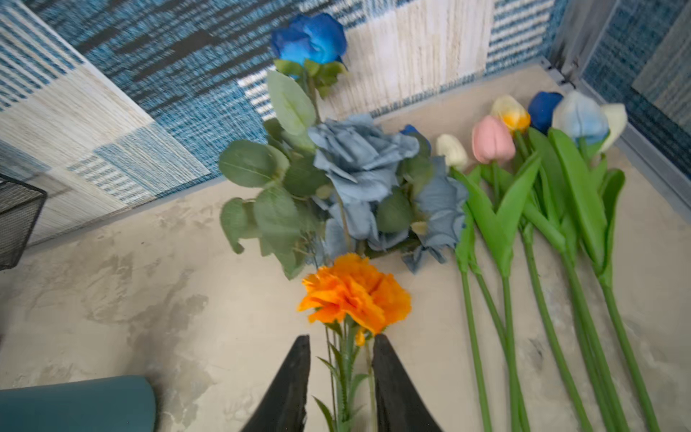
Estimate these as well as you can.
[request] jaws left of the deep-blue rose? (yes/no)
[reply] no
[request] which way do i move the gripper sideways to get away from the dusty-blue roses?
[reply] left
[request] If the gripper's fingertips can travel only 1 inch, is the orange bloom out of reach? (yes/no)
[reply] yes
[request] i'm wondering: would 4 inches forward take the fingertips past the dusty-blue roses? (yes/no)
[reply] no
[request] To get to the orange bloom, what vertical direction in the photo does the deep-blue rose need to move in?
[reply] down
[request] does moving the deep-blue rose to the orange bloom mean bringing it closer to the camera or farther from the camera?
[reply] closer
